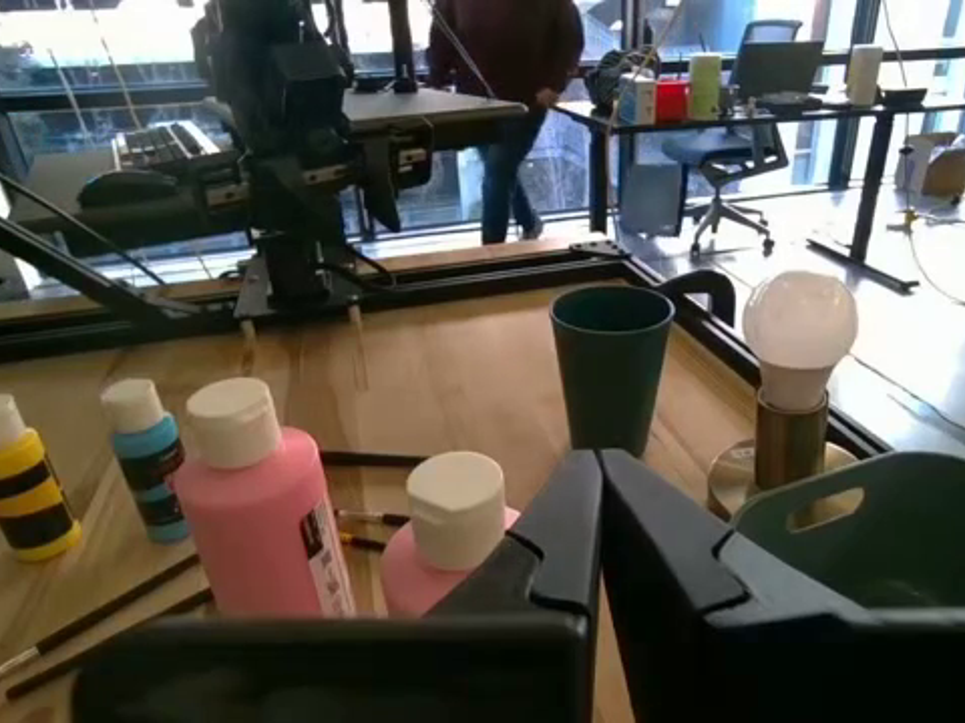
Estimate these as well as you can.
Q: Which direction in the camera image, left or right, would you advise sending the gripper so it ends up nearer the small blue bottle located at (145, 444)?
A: Left
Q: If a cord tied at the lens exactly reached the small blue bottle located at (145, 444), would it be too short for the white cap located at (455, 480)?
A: No
